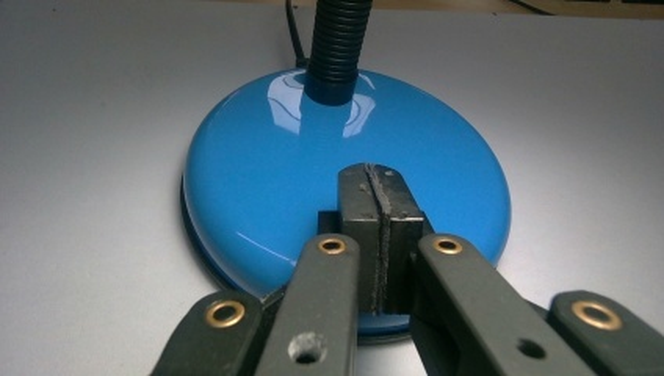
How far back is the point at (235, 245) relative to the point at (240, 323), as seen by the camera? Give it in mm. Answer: 57 mm
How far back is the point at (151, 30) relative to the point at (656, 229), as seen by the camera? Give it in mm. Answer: 60 mm
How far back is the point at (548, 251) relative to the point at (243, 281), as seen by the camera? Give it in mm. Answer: 42 mm
